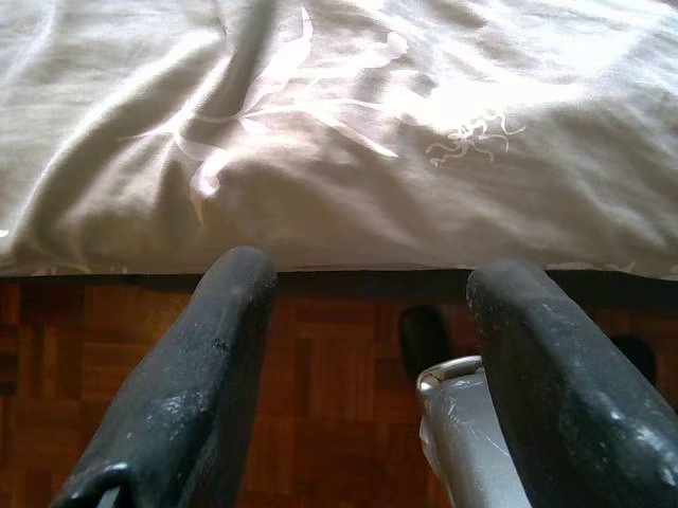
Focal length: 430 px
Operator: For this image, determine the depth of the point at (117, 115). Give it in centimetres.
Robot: 27.6 centimetres
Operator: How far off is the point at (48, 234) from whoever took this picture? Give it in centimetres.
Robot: 29.9 centimetres
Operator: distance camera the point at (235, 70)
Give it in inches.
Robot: 10.5 inches
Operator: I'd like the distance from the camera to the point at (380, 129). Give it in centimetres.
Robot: 25.3 centimetres
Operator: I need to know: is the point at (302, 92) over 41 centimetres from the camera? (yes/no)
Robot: no
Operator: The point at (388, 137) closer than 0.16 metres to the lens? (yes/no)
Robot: no
